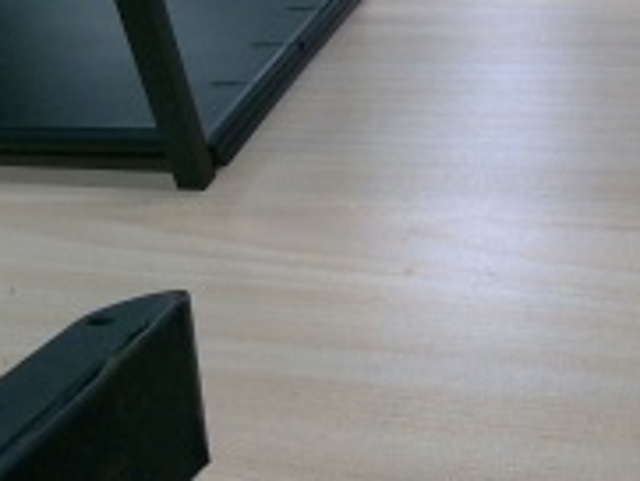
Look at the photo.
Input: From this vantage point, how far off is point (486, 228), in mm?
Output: About 224 mm from the camera.
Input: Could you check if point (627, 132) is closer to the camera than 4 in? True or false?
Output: false
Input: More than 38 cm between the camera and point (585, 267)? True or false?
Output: false
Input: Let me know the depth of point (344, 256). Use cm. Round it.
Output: Somewhere near 22 cm.
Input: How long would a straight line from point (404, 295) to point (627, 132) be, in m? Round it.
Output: Approximately 0.11 m.
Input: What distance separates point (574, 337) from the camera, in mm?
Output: Approximately 180 mm.
